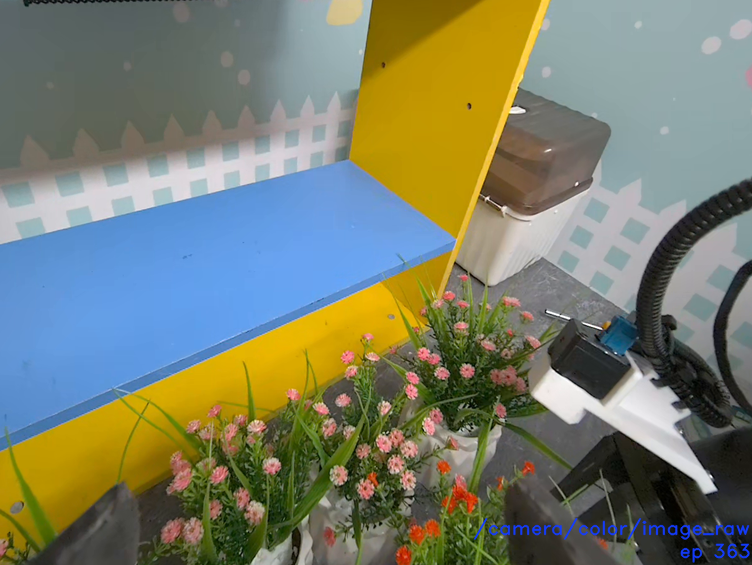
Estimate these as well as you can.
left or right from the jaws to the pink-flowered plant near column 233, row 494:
Left
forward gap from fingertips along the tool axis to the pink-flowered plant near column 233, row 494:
9.1 cm
